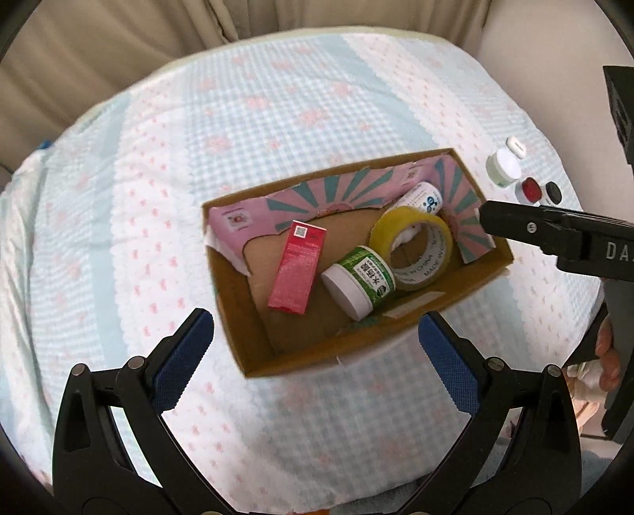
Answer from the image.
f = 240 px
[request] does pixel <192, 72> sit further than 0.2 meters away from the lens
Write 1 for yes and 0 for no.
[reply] 1
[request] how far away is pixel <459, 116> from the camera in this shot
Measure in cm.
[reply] 41.9
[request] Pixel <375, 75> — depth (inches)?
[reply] 17.3
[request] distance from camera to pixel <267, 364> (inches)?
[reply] 8.0
